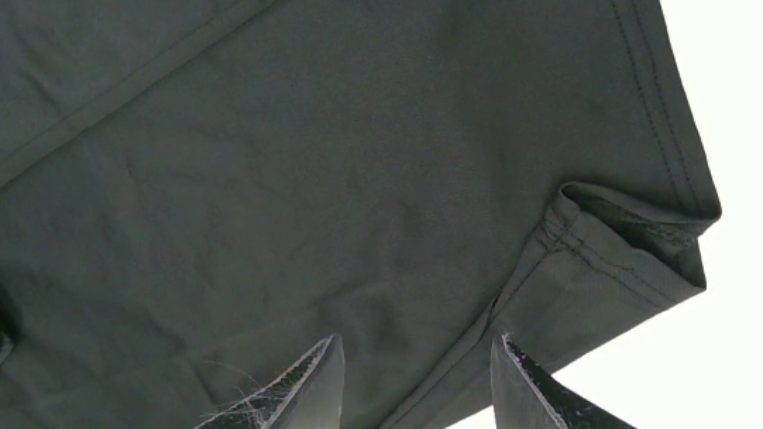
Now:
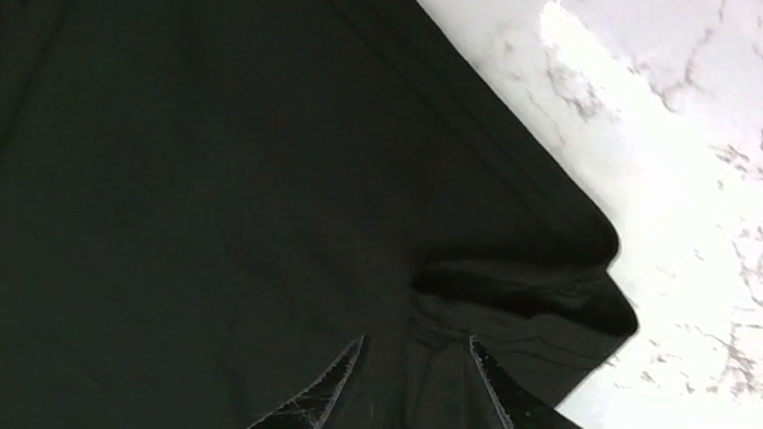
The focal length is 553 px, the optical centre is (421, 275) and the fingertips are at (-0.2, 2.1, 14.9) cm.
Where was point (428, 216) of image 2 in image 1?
[591, 144]
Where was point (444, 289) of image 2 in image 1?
[580, 202]
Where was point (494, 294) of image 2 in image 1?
[615, 219]
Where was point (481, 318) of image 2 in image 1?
[599, 234]
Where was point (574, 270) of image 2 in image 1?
[680, 219]
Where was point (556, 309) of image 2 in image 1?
[653, 249]
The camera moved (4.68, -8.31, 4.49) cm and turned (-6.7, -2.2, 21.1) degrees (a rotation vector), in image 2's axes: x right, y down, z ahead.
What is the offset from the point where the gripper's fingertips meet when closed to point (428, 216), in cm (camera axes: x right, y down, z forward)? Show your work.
Same point in image 1: (591, 144)
Lens distortion: small
With the camera's turn undone = (591, 144) rotated by (6.7, 2.2, -21.1) degrees = (548, 13)
Disparity in y = 13 − 216 = -203 px
Pixels from centre = 13 − 275 = -262 px
Depth = (focal length × move down − pixels from centre × move ahead) / disparity = (553 × (-8.31) − (-262) × 4.49) / (-203) = (-4595.43 − (-1176.38)) / (-203) = -3419.05 / (-203) = 16.8 cm
Right of the camera = (x − centre x) × depth / focal length = (428 − 421) × 16.8 / 553 = 0.2 cm
Down from the camera = (y − centre y) × depth / focal length = (216 − 275) × 16.8 / 553 = -1.8 cm
Offset = (right, down, depth) − fingertips = (0.2, -1.8, 16.8) − (-0.2, 2.1, 14.9) = (0.4, -3.9, 1.9) cm
Between the fingers? no
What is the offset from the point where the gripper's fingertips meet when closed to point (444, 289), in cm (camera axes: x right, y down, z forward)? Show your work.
Same point in image 1: (580, 202)
Lens distortion: small
With the camera's turn undone = (580, 202) rotated by (6.7, 2.2, -21.1) degrees = (557, 76)
Disparity in y = 76 − 289 = -213 px
Pixels from centre = 76 − 275 = -199 px
Depth = (focal length × move down − pixels from centre × move ahead) / disparity = (553 × (-8.31) − (-199) × 4.49) / (-213) = (-4595.43 − (-893.51)) / (-213) = -3701.92 / (-213) = 17.4 cm
Right of the camera = (x − centre x) × depth / focal length = (444 − 421) × 17.4 / 553 = 0.7 cm
Down from the camera = (y − centre y) × depth / focal length = (289 − 275) × 17.4 / 553 = 0.4 cm
Offset = (right, down, depth) − fingertips = (0.7, 0.4, 17.4) − (-0.2, 2.1, 14.9) = (0.9, -1.7, 2.5) cm
Between the fingers? no
